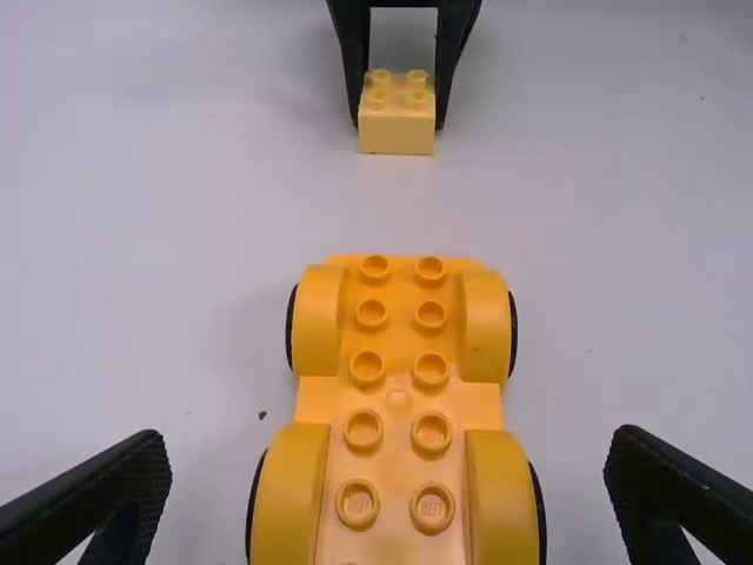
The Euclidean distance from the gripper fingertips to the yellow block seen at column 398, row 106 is 5.8 inches.
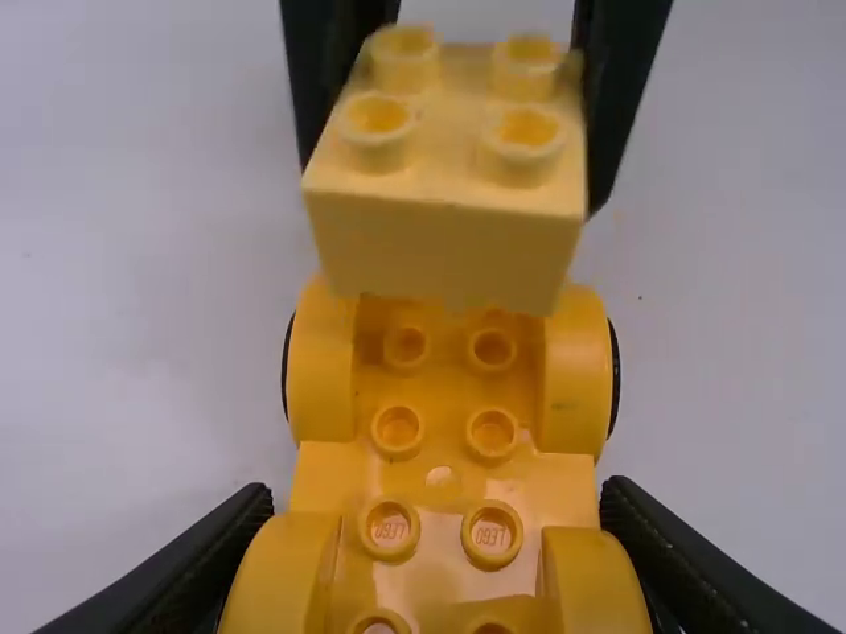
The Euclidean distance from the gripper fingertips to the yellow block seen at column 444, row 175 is 2.5 inches.
